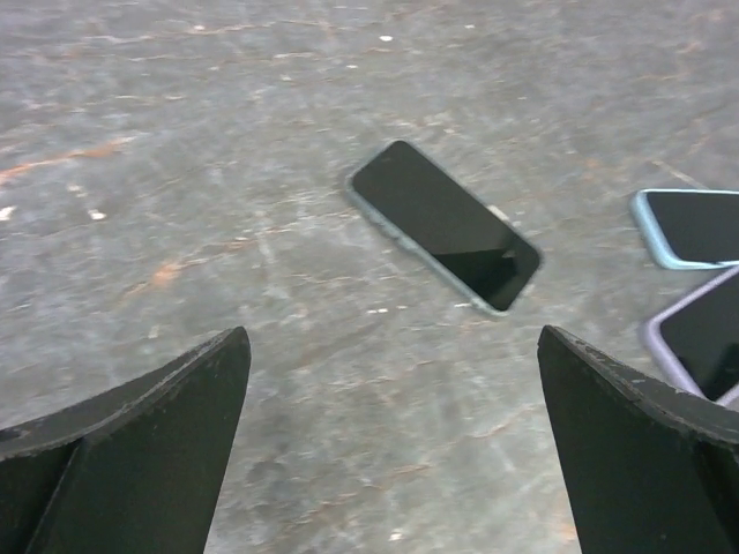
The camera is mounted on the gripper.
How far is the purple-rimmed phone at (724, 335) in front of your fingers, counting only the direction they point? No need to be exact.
approximately 0.13 m

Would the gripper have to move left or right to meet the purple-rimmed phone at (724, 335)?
right

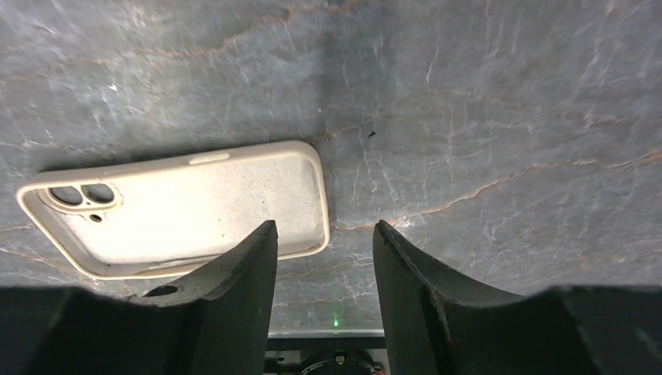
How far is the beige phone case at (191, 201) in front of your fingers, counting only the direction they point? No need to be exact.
approximately 0.03 m

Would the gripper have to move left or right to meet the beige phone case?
left

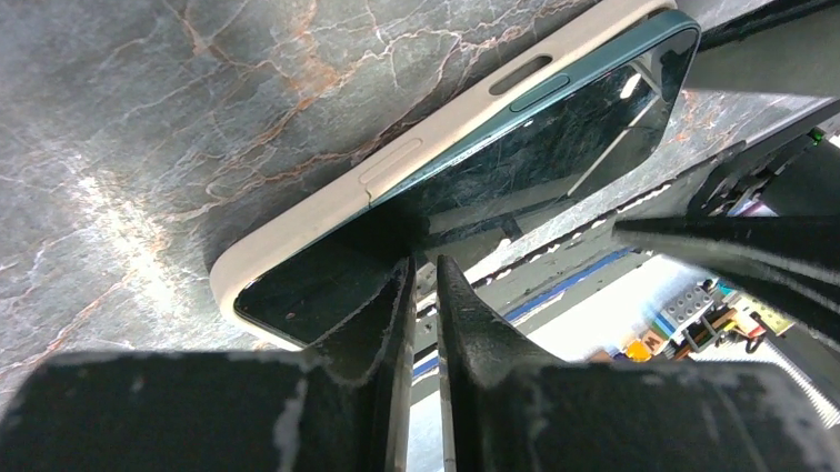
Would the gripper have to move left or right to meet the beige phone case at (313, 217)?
left

